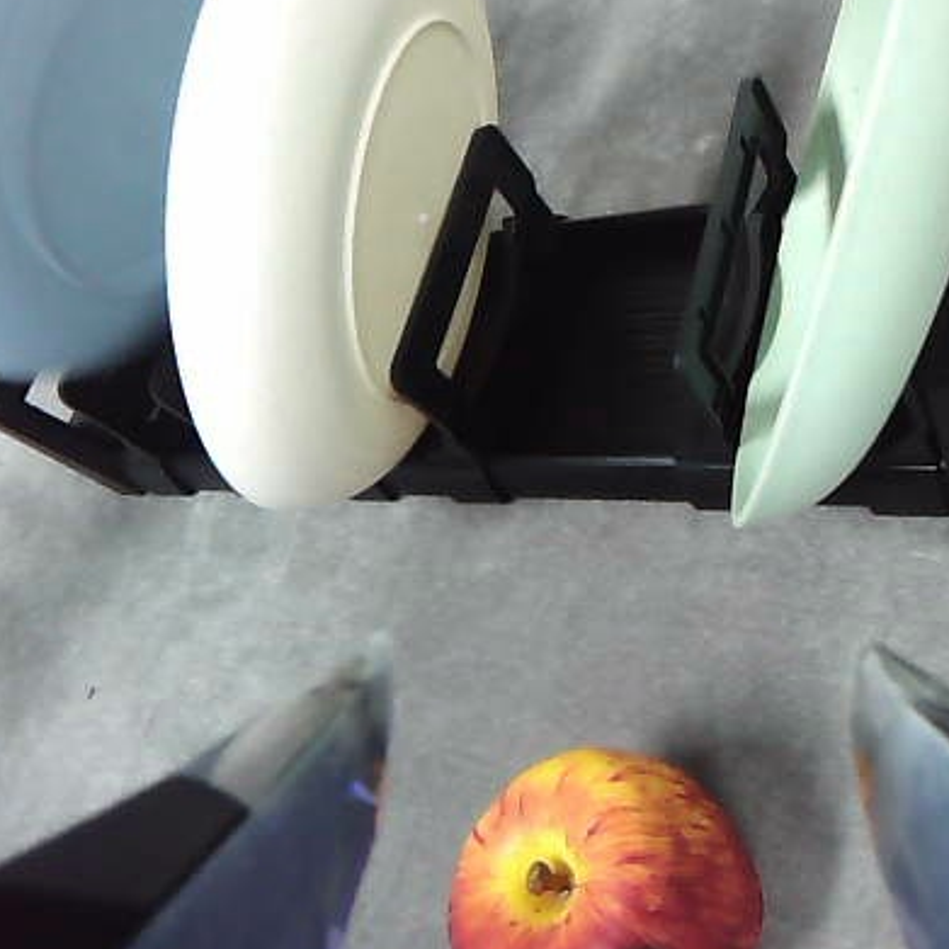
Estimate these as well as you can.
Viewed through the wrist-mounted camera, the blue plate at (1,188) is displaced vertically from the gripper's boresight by 30 millimetres up.
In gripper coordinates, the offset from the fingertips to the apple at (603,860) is 5 millimetres left, 102 millimetres down and 84 millimetres forward.
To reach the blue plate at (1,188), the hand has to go left.
